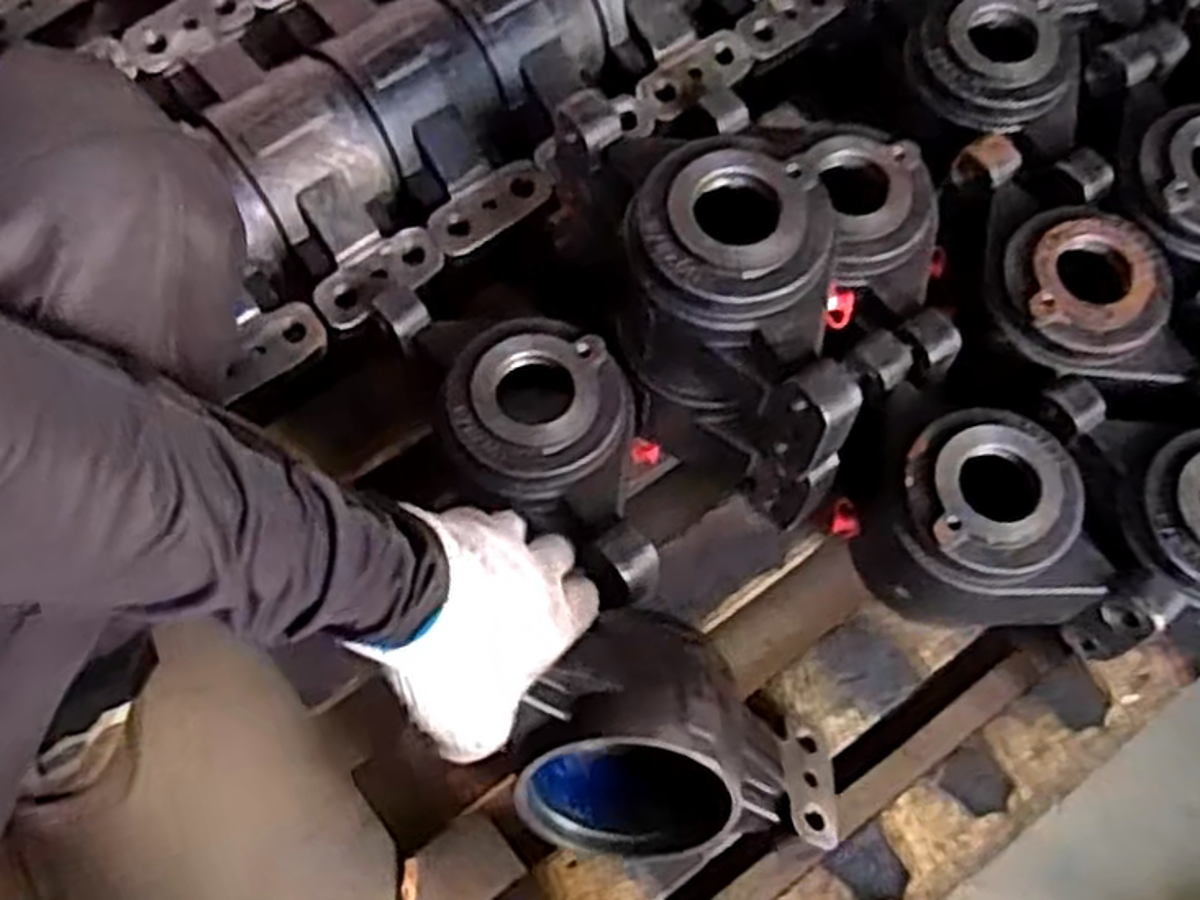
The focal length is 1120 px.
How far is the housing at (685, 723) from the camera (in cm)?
58.9
